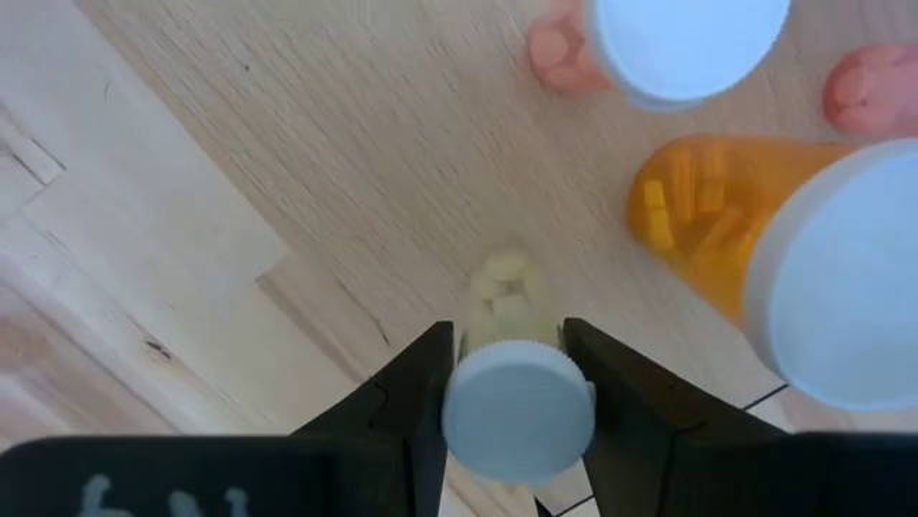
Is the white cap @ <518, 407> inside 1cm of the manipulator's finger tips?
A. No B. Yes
A.
